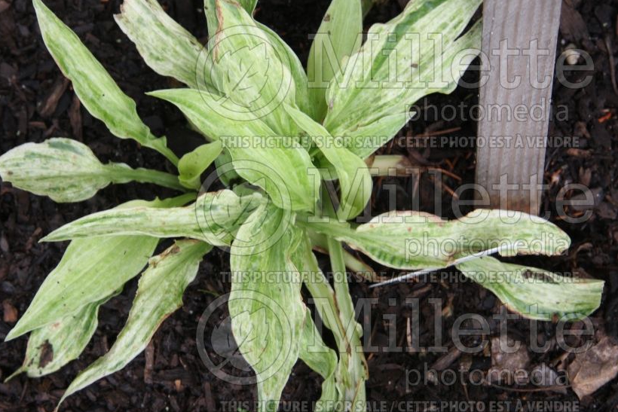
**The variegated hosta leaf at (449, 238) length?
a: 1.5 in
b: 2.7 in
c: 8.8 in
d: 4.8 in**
d

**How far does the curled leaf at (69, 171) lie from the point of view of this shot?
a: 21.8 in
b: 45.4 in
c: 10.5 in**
a

